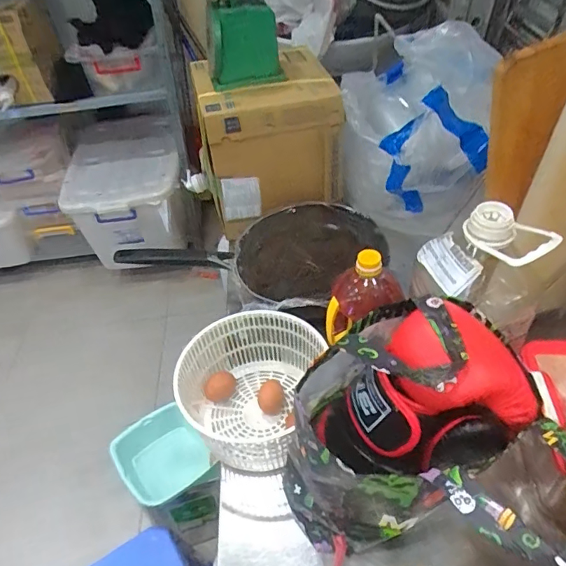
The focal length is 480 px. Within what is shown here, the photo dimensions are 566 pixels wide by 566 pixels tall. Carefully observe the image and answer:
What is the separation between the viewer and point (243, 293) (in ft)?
3.09

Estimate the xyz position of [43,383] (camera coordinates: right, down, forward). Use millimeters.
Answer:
(-1033, 434, 2069)

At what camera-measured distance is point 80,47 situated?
174.9cm

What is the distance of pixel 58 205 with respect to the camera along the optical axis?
1.98m

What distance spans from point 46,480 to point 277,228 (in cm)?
127.7

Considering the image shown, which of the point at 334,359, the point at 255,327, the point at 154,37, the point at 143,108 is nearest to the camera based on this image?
the point at 334,359

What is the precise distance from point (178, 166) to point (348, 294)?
4.389 feet

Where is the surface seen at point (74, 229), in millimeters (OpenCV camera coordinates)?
(-891, -230, 2063)

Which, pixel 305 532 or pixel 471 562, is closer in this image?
pixel 471 562

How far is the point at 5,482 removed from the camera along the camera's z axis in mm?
1704

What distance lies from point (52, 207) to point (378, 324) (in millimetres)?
1860

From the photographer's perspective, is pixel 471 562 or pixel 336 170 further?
pixel 336 170

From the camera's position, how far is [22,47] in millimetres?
1962

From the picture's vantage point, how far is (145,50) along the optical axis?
1759 mm

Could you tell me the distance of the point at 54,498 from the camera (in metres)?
1.57

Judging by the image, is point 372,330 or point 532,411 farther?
point 372,330

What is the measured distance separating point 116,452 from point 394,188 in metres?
0.90

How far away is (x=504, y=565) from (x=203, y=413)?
0.47 metres

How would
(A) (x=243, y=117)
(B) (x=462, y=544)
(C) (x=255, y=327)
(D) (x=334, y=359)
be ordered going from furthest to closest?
(A) (x=243, y=117)
(C) (x=255, y=327)
(B) (x=462, y=544)
(D) (x=334, y=359)

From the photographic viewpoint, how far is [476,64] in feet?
2.60

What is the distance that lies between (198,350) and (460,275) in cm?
41.1

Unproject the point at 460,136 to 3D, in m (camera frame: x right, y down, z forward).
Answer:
(0.310, -0.257, 0.852)

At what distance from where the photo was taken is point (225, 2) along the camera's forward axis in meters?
0.97
